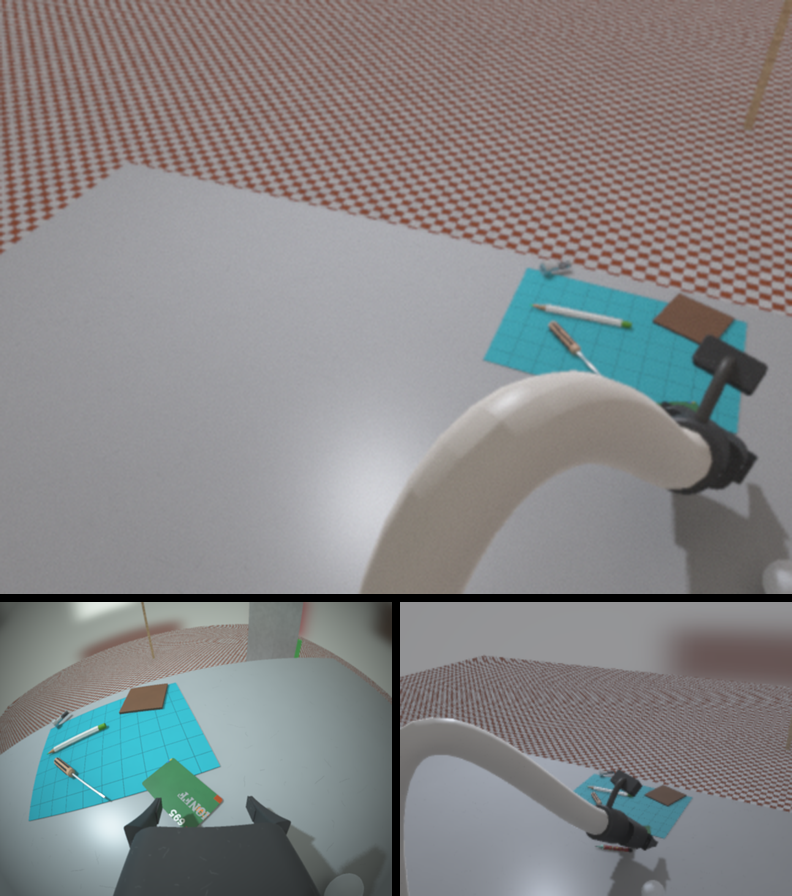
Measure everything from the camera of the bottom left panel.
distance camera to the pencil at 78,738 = 25 centimetres
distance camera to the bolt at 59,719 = 29 centimetres
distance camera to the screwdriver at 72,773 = 20 centimetres
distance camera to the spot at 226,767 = 21 centimetres
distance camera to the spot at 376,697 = 31 centimetres
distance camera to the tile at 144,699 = 31 centimetres
